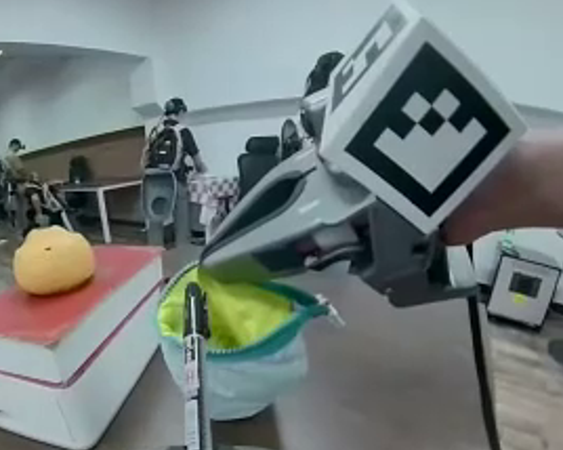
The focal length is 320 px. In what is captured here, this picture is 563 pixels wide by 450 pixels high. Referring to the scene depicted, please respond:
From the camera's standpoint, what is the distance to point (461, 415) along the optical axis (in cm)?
32.1

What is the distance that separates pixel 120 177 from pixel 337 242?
172.56 inches

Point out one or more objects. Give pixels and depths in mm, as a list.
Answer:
- pen (194, 396): 112 mm
- yellow-green pouch (238, 329): 231 mm

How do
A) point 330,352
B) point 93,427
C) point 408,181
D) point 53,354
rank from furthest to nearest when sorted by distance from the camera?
point 330,352 > point 93,427 > point 53,354 > point 408,181

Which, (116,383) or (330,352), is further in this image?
(330,352)

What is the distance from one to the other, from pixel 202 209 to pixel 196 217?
24.1 centimetres

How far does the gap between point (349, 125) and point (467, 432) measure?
0.360 meters

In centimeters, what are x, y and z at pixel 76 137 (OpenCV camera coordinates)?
(-289.7, -141.9, 407.0)

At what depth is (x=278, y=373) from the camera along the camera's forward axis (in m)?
0.203

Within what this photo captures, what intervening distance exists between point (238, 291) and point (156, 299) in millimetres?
256

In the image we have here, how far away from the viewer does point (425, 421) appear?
1.021 ft

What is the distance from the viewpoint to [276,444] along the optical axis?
26.9cm

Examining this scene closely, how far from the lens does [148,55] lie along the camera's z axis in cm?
328.5

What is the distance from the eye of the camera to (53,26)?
224.4 cm

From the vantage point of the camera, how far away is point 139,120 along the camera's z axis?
12.085 ft

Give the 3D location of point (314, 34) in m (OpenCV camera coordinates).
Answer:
(0.336, -1.686, 2.774)

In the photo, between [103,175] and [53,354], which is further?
[103,175]

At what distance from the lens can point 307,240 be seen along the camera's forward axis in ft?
0.576
